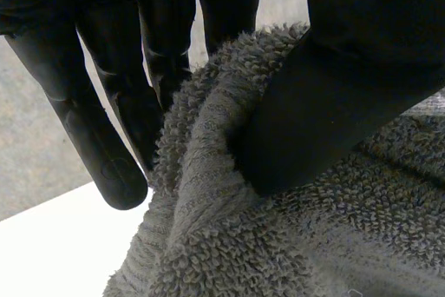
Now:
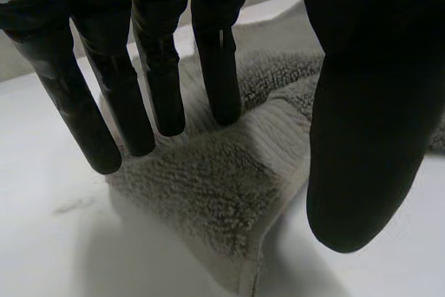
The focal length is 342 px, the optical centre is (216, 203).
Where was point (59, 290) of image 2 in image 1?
out of view
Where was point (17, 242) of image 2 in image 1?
out of view
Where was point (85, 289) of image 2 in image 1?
out of view
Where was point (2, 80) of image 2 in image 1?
out of view
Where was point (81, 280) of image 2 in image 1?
out of view
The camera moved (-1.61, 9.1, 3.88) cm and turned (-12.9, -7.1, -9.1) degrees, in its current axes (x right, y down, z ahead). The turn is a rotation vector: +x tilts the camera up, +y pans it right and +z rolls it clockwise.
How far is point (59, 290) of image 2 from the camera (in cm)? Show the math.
In image 1: out of view, so can't triangulate
Depth: about 16.5 cm
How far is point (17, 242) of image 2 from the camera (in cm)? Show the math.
In image 1: out of view, so can't triangulate
Depth: about 20.2 cm
